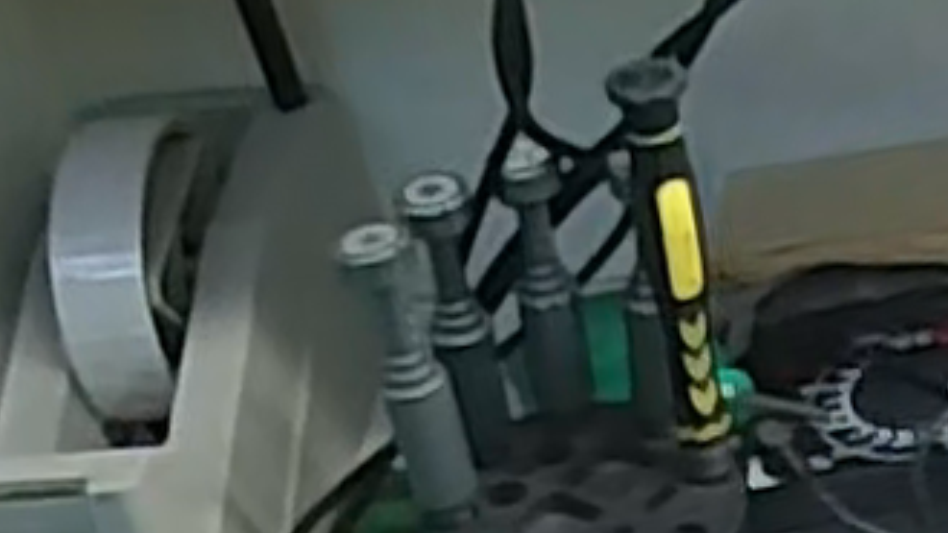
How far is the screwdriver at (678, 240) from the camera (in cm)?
45.4
